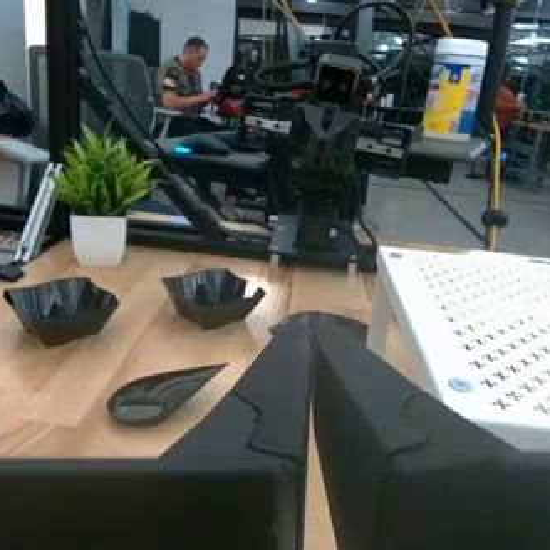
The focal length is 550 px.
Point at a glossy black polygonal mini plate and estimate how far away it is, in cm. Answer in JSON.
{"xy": [66, 307], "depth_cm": 50.5}
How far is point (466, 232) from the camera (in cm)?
398.6
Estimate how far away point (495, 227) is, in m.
1.29
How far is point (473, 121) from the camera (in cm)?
121.4
